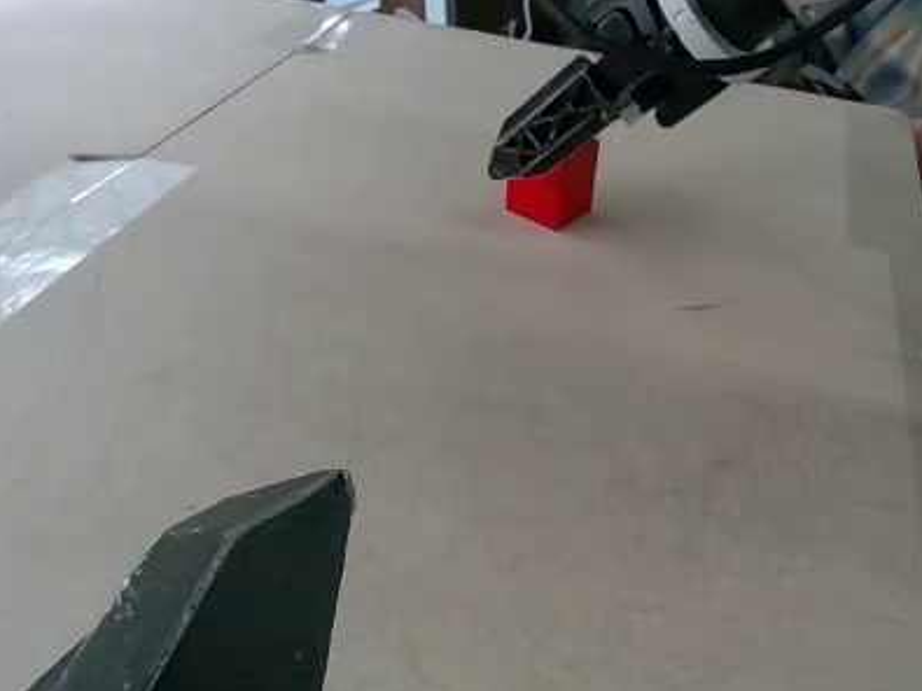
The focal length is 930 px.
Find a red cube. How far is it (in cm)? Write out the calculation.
Location: (556, 197)
Edges: (515, 214), (597, 174)
Size in pixels = sqrt((597 - 515)^2 + (214 - 174)^2) = 91 px
Actual size: about 4.3 cm
Distance from the camera = focal length * actual size / size in pixels = 930 * 4.3 / 91 = 43.9 cm
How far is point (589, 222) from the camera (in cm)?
43.4
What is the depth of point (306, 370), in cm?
32.2
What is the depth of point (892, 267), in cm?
42.9
